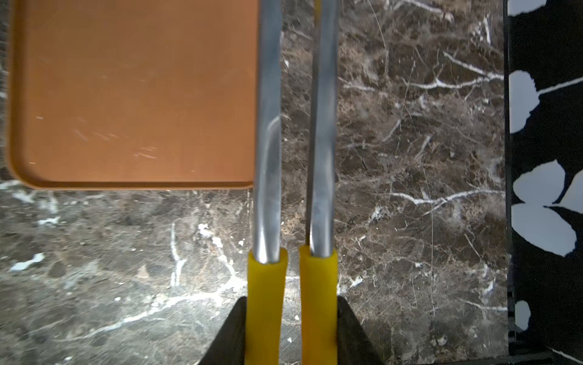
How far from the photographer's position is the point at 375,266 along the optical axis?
11.17 inches

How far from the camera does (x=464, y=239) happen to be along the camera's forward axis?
0.31 m

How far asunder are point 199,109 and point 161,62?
6.7 cm

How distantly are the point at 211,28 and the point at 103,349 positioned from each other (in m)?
0.37

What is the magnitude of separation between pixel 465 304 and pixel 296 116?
1.172 ft

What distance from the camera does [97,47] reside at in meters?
0.23

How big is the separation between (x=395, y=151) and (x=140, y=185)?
33.5 cm

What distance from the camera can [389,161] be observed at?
29.4cm

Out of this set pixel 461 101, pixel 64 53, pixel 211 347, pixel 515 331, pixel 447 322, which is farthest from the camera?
pixel 515 331

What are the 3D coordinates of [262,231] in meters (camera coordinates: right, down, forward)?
(-0.009, 0.014, 0.070)

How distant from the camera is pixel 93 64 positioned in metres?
0.23

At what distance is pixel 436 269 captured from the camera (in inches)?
11.76

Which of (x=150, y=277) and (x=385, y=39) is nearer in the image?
(x=150, y=277)

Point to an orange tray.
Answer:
(126, 94)

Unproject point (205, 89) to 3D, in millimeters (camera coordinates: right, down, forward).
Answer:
(-102, -112, 250)

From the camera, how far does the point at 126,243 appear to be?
23.4 centimetres

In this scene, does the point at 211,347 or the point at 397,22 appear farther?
the point at 397,22

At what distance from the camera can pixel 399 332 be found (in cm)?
28.6
